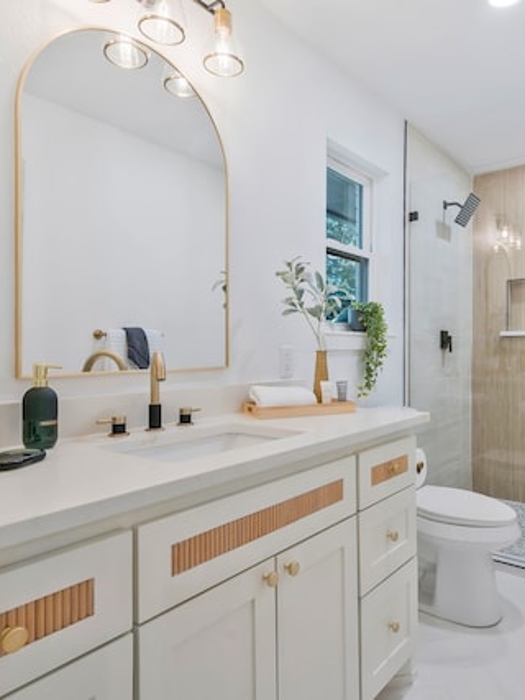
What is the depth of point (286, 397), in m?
1.750
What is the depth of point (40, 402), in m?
1.118
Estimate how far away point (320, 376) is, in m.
1.976
